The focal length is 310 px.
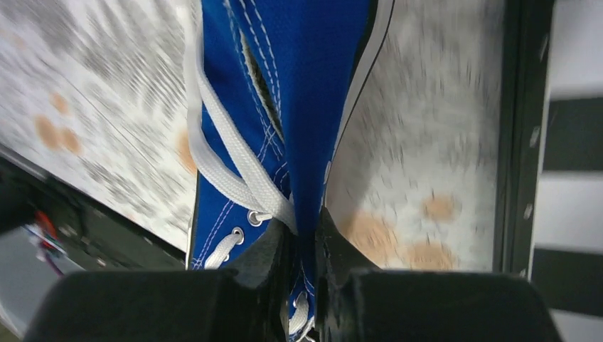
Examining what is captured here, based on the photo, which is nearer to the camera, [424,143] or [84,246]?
[424,143]

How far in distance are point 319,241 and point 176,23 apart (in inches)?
7.52

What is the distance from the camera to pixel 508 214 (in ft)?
0.476

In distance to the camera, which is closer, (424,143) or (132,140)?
(424,143)

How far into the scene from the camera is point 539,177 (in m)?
0.134

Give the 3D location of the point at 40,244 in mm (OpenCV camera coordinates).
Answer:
(-391, 103, 451)

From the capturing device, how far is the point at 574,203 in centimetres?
13.2

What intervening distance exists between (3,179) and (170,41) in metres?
0.348

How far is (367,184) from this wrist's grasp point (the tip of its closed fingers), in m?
0.062

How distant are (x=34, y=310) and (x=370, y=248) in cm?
71.4

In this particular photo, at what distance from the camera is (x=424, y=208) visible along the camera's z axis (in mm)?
184

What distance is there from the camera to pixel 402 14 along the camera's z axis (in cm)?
15.2

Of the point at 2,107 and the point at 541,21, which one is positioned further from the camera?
the point at 2,107

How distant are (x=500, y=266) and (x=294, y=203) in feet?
0.385

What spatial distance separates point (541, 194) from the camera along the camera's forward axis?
136 millimetres

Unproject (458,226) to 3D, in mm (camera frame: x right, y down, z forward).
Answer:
(90, 30, 179)

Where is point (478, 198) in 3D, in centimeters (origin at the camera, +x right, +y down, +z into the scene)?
(9.6, 1.3, 16.9)

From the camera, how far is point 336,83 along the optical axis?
106 mm

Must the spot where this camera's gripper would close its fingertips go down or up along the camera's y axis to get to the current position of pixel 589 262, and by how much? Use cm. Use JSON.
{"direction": "down", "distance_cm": 2.2}

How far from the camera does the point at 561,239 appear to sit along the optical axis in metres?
0.140

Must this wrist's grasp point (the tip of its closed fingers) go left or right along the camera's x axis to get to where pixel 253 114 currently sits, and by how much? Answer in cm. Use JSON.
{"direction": "left", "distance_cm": 2.1}

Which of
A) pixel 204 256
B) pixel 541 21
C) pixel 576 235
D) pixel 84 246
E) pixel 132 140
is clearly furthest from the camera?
pixel 84 246

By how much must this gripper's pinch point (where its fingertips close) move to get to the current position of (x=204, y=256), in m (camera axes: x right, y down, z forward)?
(-0.056, 0.028, 0.026)

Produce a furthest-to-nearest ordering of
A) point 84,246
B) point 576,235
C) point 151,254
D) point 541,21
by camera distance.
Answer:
point 84,246 > point 151,254 > point 576,235 > point 541,21

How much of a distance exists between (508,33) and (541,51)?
14mm

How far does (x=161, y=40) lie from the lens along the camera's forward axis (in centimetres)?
22.1

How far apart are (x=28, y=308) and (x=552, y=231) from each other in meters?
0.839
